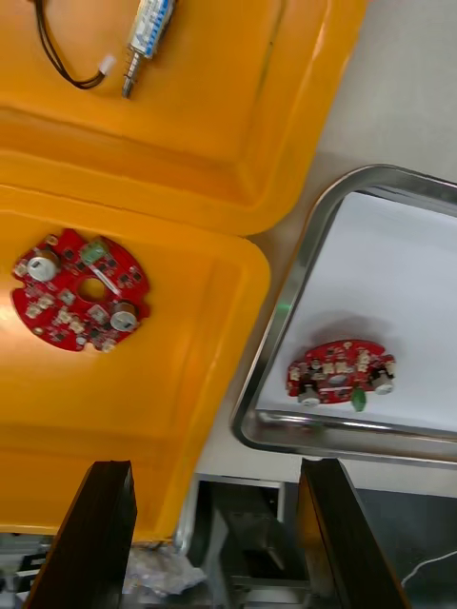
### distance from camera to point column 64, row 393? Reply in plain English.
In this image, the depth of point column 64, row 393 is roughly 32.3 cm.

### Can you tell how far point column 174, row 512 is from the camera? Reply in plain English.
Point column 174, row 512 is at a depth of 31.6 cm.

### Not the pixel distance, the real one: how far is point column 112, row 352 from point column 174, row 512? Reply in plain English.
The segment joining point column 112, row 352 and point column 174, row 512 has a length of 14.8 cm.

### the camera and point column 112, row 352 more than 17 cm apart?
Yes.

